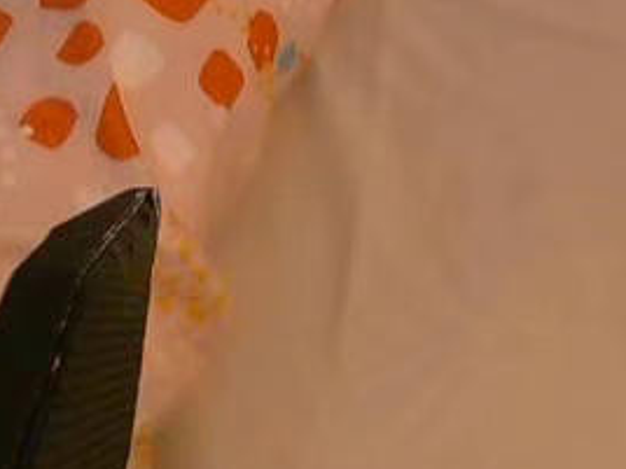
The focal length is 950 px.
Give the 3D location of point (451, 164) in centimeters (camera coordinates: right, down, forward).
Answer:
(7.5, -3.8, 51.2)

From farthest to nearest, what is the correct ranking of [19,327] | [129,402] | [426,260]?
[426,260] → [129,402] → [19,327]

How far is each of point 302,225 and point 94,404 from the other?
1.327 feet

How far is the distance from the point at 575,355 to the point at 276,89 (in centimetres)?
19.7

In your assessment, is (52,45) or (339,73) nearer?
(52,45)

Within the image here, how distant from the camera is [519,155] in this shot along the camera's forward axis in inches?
20.12

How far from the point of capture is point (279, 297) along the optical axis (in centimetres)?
46.9

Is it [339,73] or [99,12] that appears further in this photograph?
[339,73]

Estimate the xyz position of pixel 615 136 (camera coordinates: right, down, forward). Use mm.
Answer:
(164, -53, 513)

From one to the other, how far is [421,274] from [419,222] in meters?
0.031

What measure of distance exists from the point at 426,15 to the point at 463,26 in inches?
0.99

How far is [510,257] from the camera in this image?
1.554 ft

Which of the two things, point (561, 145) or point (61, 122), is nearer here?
point (61, 122)

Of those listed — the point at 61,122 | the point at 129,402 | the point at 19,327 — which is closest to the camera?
the point at 19,327

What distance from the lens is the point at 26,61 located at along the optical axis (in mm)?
396

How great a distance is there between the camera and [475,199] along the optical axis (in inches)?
19.54

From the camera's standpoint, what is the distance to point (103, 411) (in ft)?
0.313

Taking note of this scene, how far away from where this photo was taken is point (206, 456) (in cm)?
42.0

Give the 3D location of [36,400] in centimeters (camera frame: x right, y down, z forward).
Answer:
(-2.2, 1.3, 8.0)

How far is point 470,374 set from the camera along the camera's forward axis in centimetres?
44.1

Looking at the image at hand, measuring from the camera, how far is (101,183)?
38.3cm

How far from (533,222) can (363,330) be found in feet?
0.338
